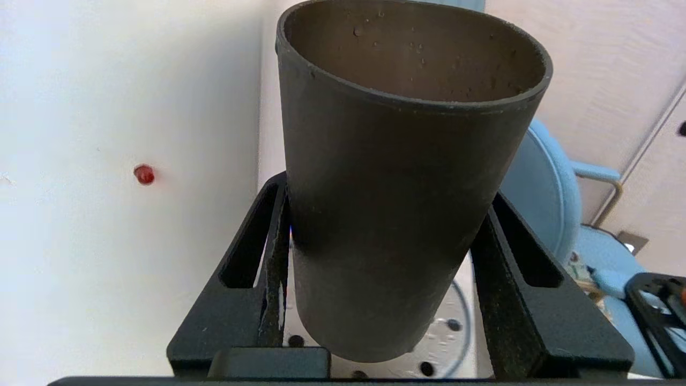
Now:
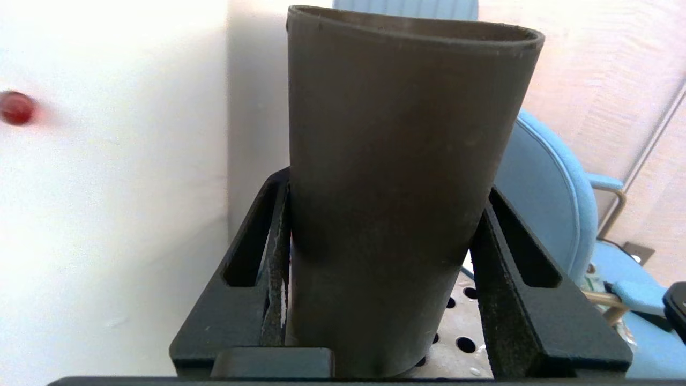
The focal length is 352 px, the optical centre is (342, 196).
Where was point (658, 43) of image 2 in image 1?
[663, 36]
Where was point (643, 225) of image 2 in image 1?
[638, 216]
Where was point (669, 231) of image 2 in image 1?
[664, 221]
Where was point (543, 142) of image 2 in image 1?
[536, 140]
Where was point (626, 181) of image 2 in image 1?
[624, 172]
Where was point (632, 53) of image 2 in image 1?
[636, 46]
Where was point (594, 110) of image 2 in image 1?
[596, 102]
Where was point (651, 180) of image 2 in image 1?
[649, 171]
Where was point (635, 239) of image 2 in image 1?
[630, 228]
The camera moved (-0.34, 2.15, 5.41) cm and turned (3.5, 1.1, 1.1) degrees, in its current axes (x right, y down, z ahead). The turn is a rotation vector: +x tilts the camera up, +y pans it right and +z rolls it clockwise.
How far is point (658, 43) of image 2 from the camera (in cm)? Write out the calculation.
In image 1: (663, 36)
Lens distortion: small
Without the rotation = (663, 36) rotated by (-3.5, -1.1, -1.1) degrees = (640, 58)
Parallax in x = 640 − 658 = -18 px
Pixels from centre = 640 − 342 = 298 px
Depth = (focal length × move right − pixels from centre × move ahead) ÷ parallax = (352 × (-0.34) − 298 × 5.41) ÷ (-18) = (-119.68 − 1612.18) ÷ (-18) = -1731.86 ÷ (-18) = 96.2 cm
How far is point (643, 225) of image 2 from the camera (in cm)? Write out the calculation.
In image 1: (638, 216)
Lens distortion: small
Without the rotation = (638, 216) rotated by (-3.5, -1.1, -1.1) degrees = (629, 232)
Parallax in x = 629 − 643 = -14 px
Pixels from centre = 629 − 342 = 287 px
Depth = (focal length × move right − pixels from centre × move ahead) ÷ parallax = (352 × (-0.34) − 287 × 5.41) ÷ (-14) = (-119.68 − 1552.67) ÷ (-14) = -1672.35 ÷ (-14) = 119.5 cm
